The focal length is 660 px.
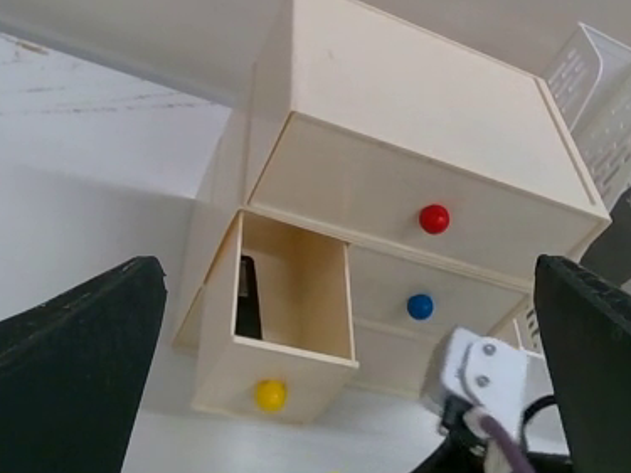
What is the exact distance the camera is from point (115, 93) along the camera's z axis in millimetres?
678

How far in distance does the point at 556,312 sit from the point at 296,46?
30.8cm

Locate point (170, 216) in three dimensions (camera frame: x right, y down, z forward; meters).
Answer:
(-0.128, -0.019, 0.599)

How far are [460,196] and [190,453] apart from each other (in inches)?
9.93

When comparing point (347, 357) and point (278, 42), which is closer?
point (347, 357)

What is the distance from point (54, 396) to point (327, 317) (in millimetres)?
322

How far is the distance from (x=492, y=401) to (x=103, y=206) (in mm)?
391

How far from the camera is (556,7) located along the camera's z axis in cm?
68.9

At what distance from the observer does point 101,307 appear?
119 millimetres

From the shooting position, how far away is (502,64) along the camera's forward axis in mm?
517

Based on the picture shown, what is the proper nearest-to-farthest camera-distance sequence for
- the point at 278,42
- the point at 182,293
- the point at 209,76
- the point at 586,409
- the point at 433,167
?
the point at 586,409 < the point at 433,167 < the point at 278,42 < the point at 182,293 < the point at 209,76

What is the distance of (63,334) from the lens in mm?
105

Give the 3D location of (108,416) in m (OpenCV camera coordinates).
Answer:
(-0.037, 0.032, 0.122)

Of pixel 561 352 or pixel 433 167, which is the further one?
pixel 433 167

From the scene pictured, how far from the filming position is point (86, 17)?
69.4 centimetres

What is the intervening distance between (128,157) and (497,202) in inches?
14.38

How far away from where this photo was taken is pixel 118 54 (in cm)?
72.0

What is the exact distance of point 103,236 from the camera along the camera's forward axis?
0.555m

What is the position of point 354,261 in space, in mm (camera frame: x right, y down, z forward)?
(26, 17, 444)

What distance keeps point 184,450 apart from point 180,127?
344 millimetres

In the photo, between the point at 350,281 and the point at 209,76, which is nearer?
the point at 350,281

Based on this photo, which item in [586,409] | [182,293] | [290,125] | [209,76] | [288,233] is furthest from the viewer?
[209,76]

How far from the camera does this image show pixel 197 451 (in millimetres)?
466
